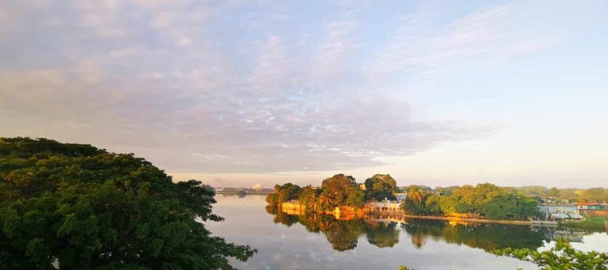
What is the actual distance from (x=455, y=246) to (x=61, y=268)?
37.0m

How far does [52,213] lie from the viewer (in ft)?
31.1

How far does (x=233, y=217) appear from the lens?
69938 millimetres

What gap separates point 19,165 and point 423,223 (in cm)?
5810

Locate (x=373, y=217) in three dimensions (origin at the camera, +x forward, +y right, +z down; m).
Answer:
(72.19, 15.35, 18.02)

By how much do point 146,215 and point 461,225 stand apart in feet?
180

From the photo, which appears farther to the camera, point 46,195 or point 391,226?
point 391,226

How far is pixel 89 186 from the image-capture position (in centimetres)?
1184

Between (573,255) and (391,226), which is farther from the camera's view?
(391,226)

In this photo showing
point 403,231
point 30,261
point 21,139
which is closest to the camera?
point 30,261

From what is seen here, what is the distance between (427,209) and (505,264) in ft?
131

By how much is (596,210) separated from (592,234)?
101 feet

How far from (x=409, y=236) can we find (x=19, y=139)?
41.4m

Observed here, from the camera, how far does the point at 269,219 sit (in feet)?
218

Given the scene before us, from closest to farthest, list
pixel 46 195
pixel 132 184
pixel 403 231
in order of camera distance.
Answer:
pixel 46 195, pixel 132 184, pixel 403 231

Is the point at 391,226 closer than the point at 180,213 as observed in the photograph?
No

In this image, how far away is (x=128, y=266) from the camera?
33.2ft

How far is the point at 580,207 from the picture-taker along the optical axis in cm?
6975

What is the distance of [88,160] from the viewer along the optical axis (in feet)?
57.5

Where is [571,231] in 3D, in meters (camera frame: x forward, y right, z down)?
(47.84, 38.87, 14.01)

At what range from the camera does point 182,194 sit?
72.0 ft

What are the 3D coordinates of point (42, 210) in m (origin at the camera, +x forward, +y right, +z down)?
(9.94, -7.91, 2.28)

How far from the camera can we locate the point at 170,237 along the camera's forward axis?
35.2 feet
